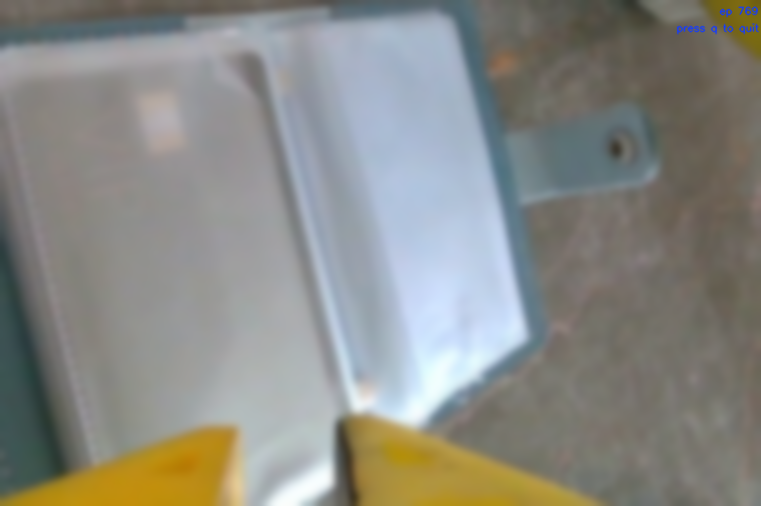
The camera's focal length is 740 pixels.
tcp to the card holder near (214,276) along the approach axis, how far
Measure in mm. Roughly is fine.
46
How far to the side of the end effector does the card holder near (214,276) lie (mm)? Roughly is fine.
14 left
